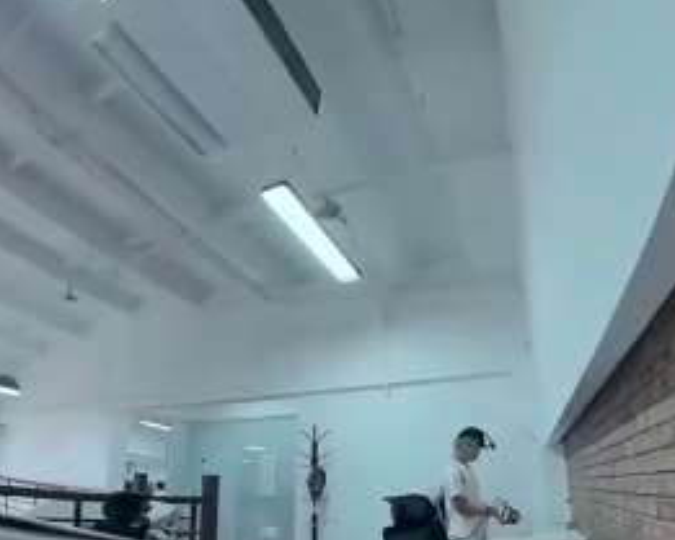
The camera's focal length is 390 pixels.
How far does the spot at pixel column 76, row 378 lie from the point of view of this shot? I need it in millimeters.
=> About 5831 millimeters.
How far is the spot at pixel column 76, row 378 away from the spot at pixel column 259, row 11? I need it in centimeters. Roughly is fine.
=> About 632 centimeters.
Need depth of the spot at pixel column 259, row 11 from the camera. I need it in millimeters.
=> About 1667 millimeters.
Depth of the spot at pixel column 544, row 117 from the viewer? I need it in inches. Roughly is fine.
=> About 43 inches.
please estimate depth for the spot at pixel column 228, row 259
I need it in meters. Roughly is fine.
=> About 4.24 meters.
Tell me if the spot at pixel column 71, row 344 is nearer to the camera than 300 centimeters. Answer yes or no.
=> No.
